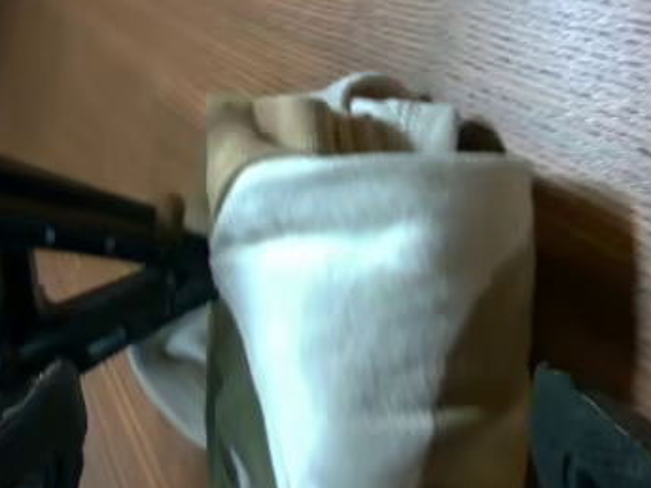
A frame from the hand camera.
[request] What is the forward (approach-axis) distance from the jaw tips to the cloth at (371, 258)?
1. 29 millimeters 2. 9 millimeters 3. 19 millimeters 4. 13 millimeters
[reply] 1.
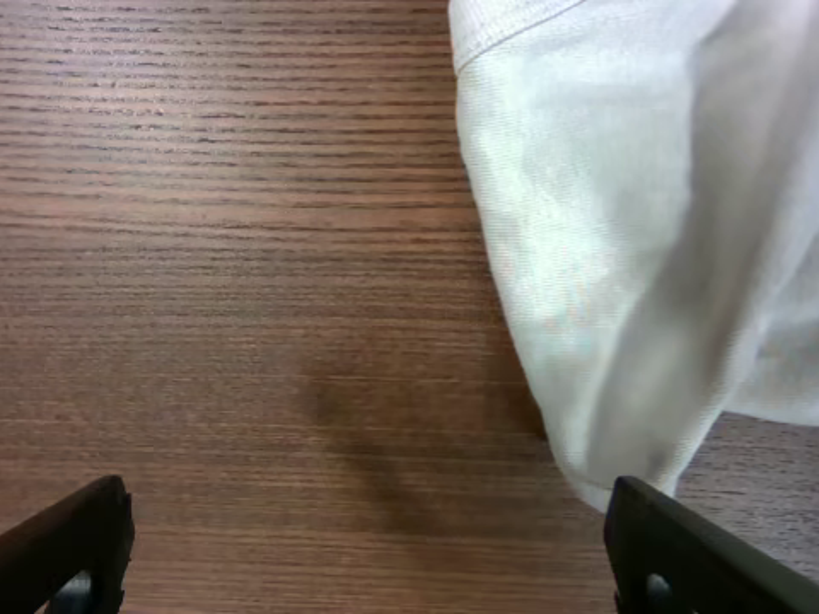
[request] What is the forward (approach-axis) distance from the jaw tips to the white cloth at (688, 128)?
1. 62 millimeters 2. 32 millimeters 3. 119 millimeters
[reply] 1.
